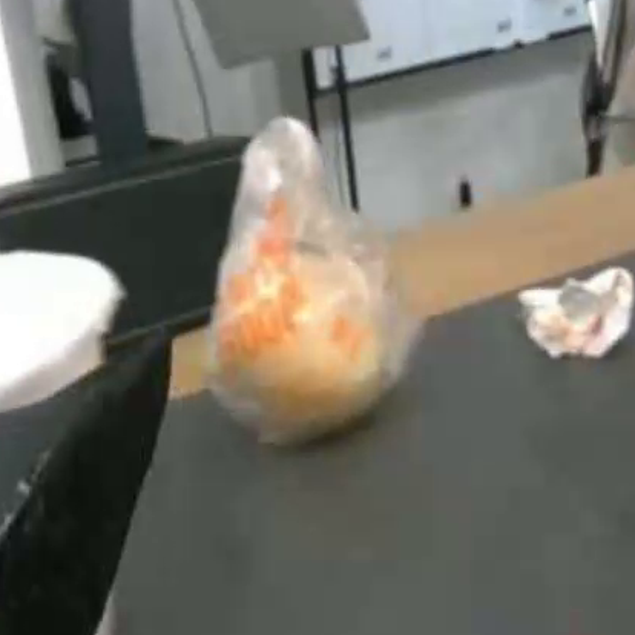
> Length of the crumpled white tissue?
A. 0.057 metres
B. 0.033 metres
A.
